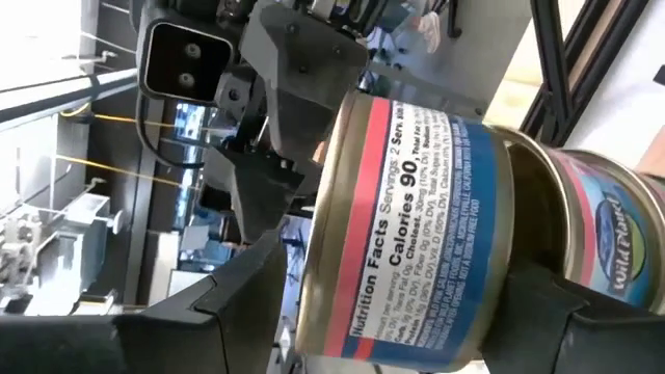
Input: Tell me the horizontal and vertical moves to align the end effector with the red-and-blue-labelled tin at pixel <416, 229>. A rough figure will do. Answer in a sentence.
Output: The planar move that aligns the end effector with the red-and-blue-labelled tin at pixel <416, 229> is 0.01 m right and 0.02 m up.
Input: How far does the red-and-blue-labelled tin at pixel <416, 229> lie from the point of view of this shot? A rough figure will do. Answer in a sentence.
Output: The red-and-blue-labelled tin at pixel <416, 229> appears at a camera distance of 0.08 m.
